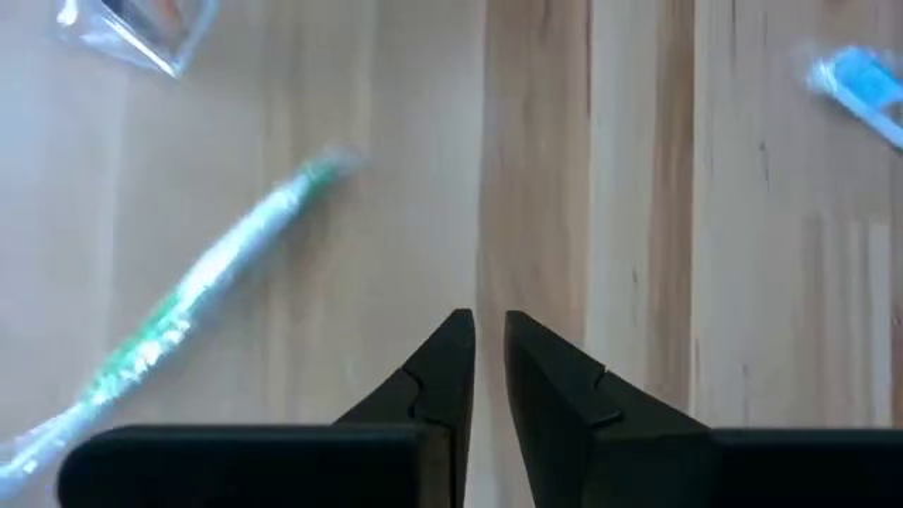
Find the left/right offset of the green toothbrush located at x=199, y=298 relative to the tips of the gripper. I need it in inches. No need to be exact. Format: JSON Count right as positive. -> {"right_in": -4}
What is the forward (approach-axis) distance from the jaw tips to the green toothbrush located at x=199, y=298 (inches)? No need to be exact. Format: JSON -> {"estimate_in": 2}
